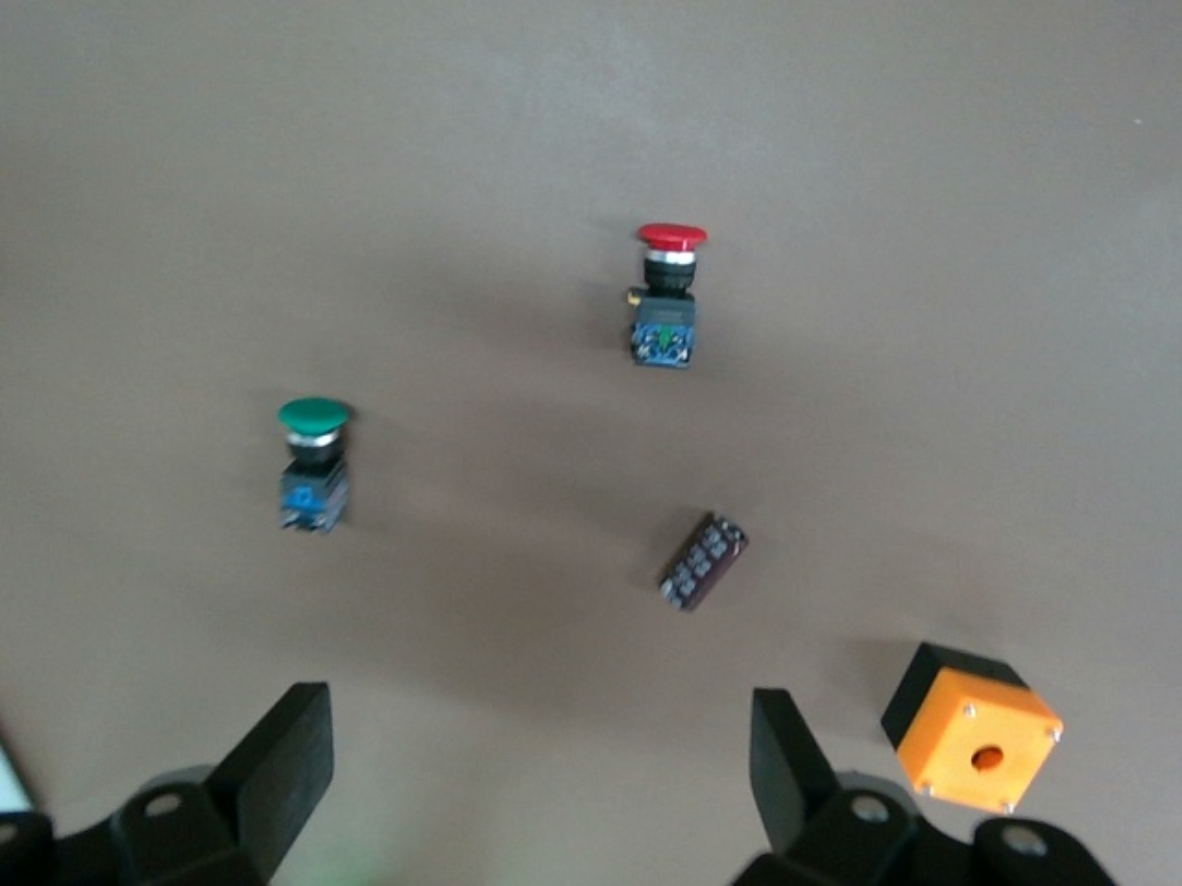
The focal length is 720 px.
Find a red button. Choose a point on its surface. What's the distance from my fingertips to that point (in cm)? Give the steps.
Where the fingertips would meet: at (548, 706), depth: about 16.4 cm
Red button: at (671, 239), depth: about 39.0 cm
Forward = object depth - fingertip depth = 39.0 - 16.4 = 22.6 cm
Right of the fingertips: about 5.2 cm
Down from the fingertips: about -17.3 cm
Total distance = sqrt(forward^2 + right^2 + down^2) = sqrt(22.6^2 + 5.2^2 + (-17.3)^2) = 28.9 cm
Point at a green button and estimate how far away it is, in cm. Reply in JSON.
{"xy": [309, 416], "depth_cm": 42.3}
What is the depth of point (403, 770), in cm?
55.0
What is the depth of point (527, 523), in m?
0.48
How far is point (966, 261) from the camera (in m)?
0.42
